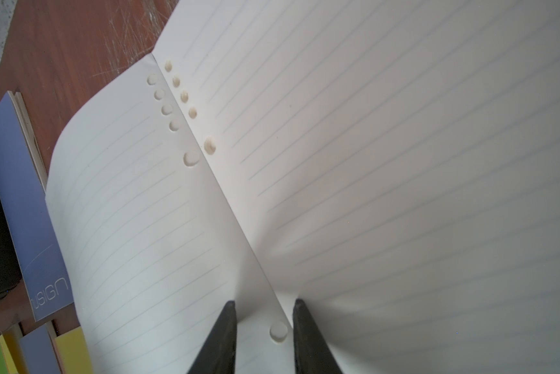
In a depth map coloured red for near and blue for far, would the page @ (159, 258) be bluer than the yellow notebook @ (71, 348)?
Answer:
No
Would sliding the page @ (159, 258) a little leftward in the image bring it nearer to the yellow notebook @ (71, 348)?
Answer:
Yes
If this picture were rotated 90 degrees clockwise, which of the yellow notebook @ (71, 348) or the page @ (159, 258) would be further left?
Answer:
The yellow notebook
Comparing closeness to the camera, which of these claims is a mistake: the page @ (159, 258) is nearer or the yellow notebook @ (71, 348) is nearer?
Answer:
The yellow notebook is nearer
